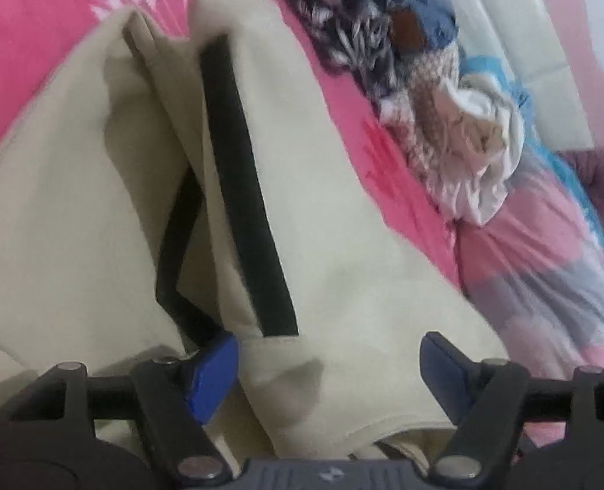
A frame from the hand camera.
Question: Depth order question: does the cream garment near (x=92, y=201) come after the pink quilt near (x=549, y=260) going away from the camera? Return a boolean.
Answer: False

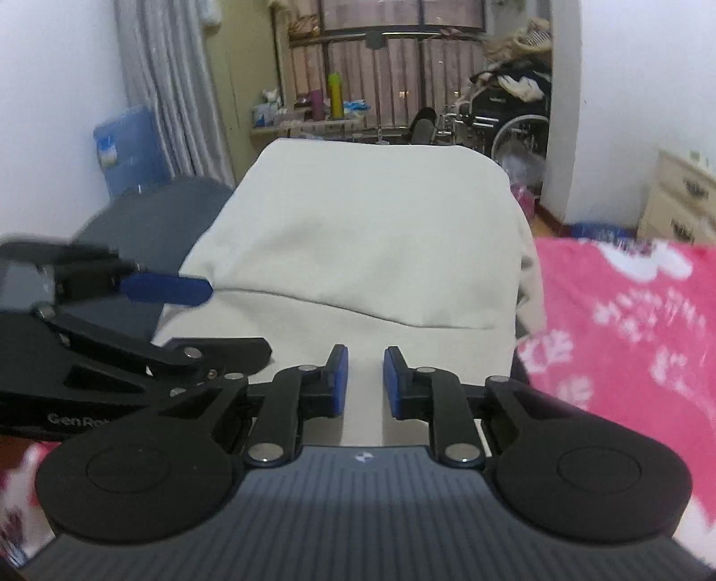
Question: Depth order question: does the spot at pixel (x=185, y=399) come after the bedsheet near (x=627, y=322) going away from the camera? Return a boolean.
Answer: False

